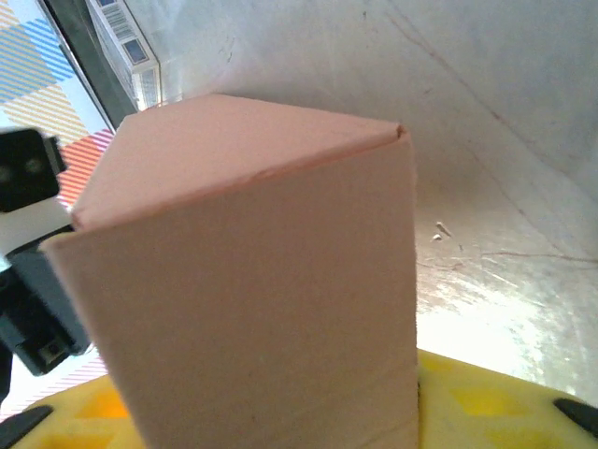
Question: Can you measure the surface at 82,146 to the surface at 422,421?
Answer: 67.1cm

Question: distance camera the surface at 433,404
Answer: 6.5cm

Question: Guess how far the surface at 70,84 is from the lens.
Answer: 57.7cm

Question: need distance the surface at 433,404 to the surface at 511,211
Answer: 3.6cm

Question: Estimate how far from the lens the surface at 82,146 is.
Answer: 60.0cm

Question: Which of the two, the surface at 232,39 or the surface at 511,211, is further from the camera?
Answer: the surface at 232,39

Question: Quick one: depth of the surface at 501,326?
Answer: 8.0cm

